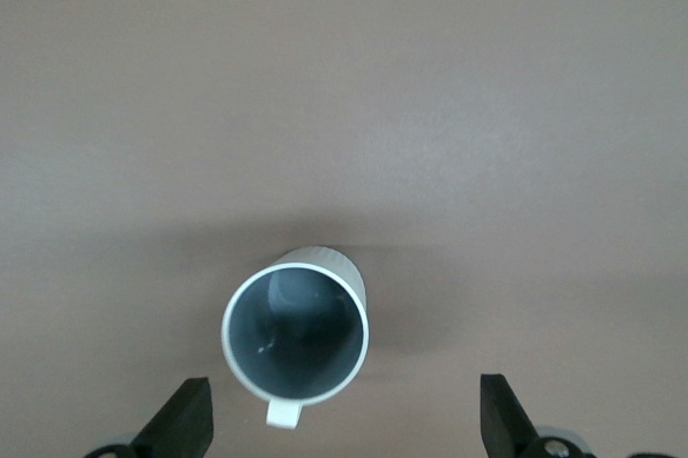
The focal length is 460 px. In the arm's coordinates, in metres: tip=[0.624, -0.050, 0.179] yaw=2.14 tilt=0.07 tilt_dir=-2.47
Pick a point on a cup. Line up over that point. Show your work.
Cup: pixel (296, 323)
Where the gripper would land: (356, 317)
Gap right in the image: about -0.049 m
Gap up in the image: about -0.026 m
Image right, in the arm's axes = (cos(yaw), sin(yaw)) = (cos(2.14), sin(2.14)) = (-0.539, 0.842)
Image up, in the arm's axes = (-sin(yaw), cos(yaw)) = (-0.842, -0.539)
Move = gap right * image right + gap up * image up = -0.049 * (-0.539, 0.842) + (-0.026) * (-0.842, -0.539) = (0.048, -0.027) m
Goal = tip + move = (0.624, -0.050) + (0.048, -0.027) = (0.672, -0.077) m
Length of the move = sqrt(0.048^2 + (-0.027)^2) = 0.055 m
Lined up before moving (within 0.02 m)? 0.055 >= 0.02, so no
